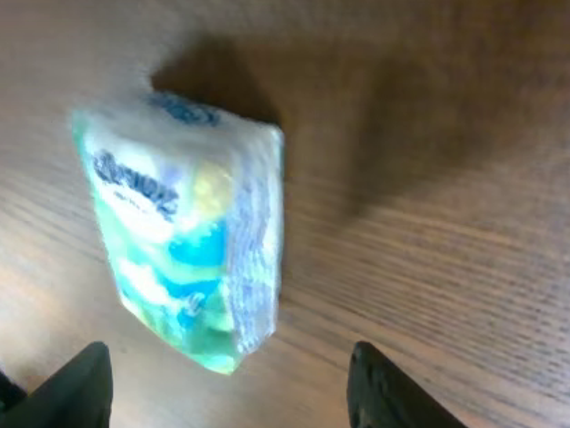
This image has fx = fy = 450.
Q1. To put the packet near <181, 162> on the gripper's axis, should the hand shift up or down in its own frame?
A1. up

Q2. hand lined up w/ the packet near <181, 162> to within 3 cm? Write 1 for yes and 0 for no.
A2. 0

